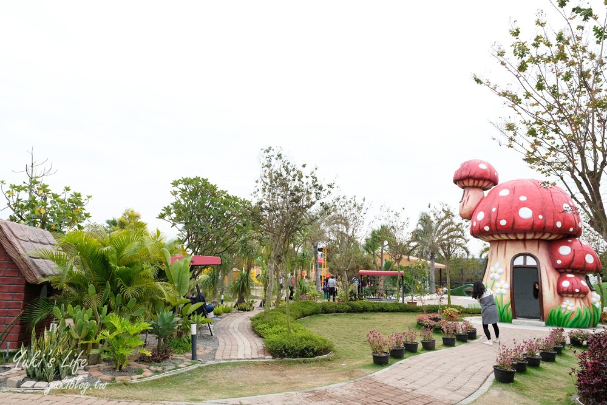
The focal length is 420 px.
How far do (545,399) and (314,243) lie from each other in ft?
90.7

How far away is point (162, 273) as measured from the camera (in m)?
10.8

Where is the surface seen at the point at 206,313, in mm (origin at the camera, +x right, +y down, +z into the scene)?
(-2694, 3055, 11648)

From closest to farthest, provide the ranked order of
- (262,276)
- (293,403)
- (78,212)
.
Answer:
(293,403)
(78,212)
(262,276)

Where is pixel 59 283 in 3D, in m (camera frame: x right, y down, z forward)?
(-4.34, 1.44, 7.50)

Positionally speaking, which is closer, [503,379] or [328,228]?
[503,379]

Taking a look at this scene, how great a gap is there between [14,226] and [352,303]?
15673 millimetres

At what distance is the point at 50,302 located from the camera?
8.28 meters

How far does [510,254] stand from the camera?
1605 centimetres

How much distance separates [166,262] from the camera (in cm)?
916

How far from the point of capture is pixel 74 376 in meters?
6.57

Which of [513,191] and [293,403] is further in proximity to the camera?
[513,191]

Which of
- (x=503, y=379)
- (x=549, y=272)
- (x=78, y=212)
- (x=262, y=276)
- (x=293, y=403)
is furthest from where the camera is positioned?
(x=262, y=276)

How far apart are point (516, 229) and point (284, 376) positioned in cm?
1131

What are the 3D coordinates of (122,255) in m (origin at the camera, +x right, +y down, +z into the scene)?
(-3.33, 0.97, 7.73)

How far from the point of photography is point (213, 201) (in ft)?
47.1

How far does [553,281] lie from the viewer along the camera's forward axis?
15.3m

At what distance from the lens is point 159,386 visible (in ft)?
21.3

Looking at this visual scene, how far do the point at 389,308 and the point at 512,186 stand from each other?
8.70 m

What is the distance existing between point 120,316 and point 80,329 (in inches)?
30.9

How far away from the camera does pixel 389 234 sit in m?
28.5

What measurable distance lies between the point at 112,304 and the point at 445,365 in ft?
21.1

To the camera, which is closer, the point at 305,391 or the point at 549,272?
the point at 305,391
